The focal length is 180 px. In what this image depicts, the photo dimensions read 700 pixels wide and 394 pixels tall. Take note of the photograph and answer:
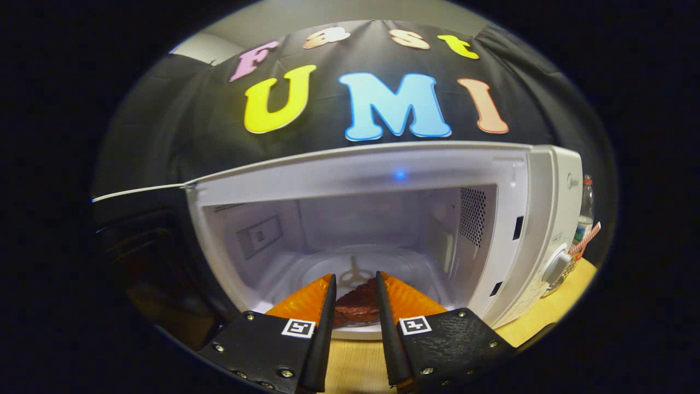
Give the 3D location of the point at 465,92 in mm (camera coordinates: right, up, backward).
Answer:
(400, 470, -436)

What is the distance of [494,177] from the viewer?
0.302 ft

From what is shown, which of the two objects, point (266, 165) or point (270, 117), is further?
point (270, 117)

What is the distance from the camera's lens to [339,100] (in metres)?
0.47

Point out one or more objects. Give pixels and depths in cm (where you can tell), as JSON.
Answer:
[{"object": "brown food", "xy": [358, 303]}, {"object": "microwave", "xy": [508, 219], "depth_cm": 9.8}, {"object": "bench", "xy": [552, 312]}, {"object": "bottle", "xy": [586, 210]}, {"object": "glass turntable", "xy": [328, 268]}]

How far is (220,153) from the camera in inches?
20.34

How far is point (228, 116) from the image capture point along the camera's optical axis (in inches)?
19.73

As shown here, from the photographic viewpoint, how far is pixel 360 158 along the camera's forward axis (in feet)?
0.32

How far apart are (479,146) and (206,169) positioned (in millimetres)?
816

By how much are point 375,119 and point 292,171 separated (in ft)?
1.53

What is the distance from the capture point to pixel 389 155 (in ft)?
0.32

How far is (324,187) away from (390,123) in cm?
46.8

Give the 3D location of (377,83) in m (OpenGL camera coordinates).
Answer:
(0.069, 0.454, -0.459)

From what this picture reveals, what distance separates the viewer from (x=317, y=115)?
48.3 cm

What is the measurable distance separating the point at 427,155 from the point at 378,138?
1.409 ft

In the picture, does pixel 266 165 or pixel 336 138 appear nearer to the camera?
pixel 266 165

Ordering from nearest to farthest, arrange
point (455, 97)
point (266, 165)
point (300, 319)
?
point (300, 319) → point (266, 165) → point (455, 97)

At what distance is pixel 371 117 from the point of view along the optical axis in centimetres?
47.5
